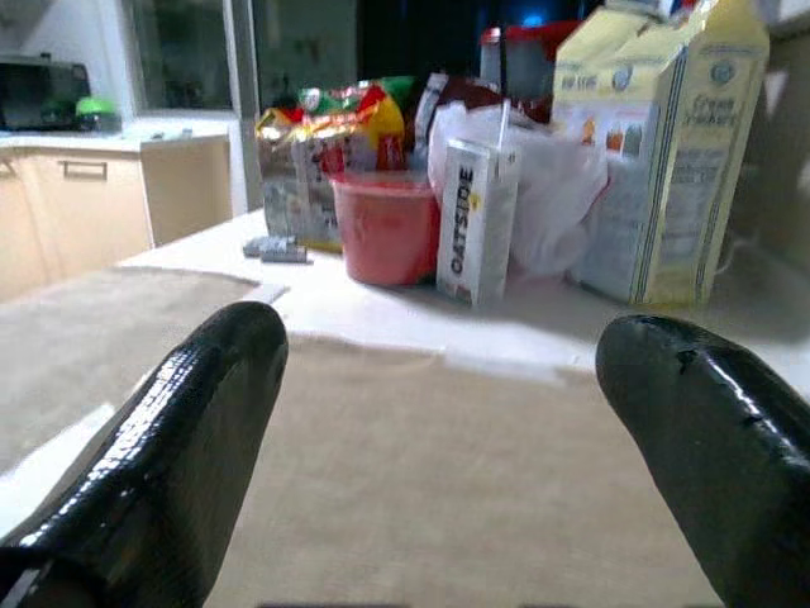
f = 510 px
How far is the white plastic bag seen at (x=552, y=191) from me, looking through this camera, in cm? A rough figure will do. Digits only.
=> 36
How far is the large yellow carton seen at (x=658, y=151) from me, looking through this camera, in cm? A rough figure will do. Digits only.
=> 34
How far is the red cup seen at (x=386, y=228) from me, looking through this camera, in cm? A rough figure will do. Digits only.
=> 40
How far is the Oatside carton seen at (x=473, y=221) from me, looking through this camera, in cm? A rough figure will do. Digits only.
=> 36
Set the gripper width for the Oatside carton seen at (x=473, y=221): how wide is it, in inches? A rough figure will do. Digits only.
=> 2
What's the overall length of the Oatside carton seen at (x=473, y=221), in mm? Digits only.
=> 117
